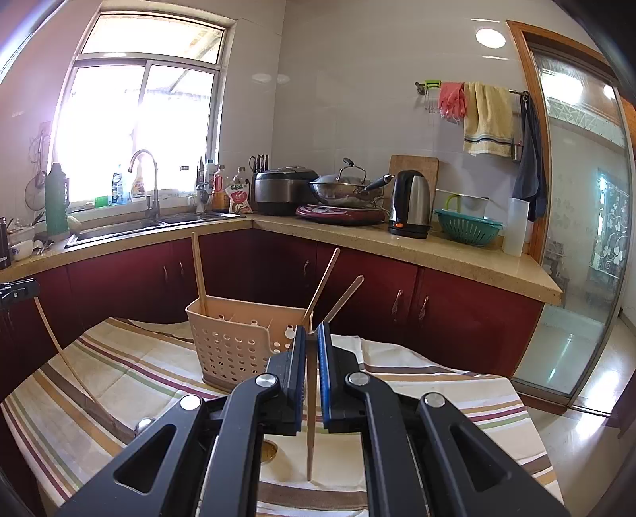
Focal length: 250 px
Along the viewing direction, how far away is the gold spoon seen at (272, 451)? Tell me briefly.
From the lens, the gold spoon seen at (272, 451) is about 25.4 cm away.
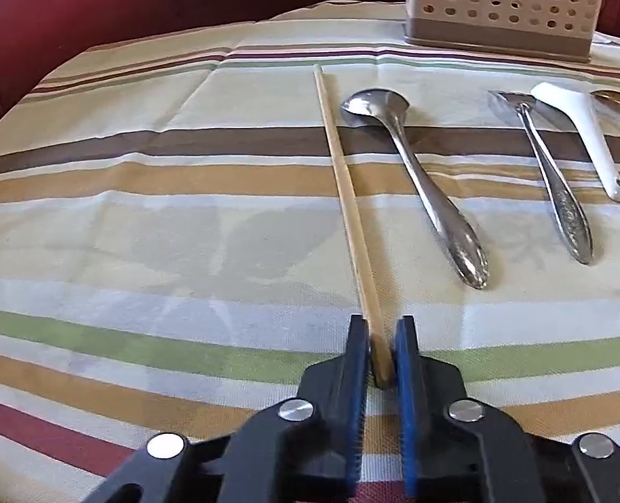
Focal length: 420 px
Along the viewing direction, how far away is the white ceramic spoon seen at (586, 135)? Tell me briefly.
From the lens, the white ceramic spoon seen at (586, 135) is about 18.7 cm away.
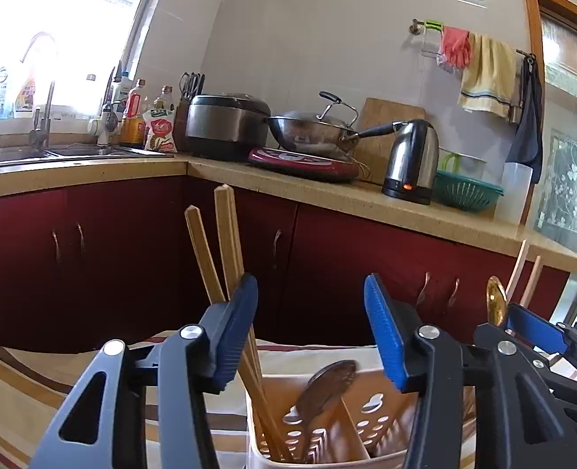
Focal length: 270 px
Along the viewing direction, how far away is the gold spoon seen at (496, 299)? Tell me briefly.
From the lens, the gold spoon seen at (496, 299) is about 13.2 cm away.
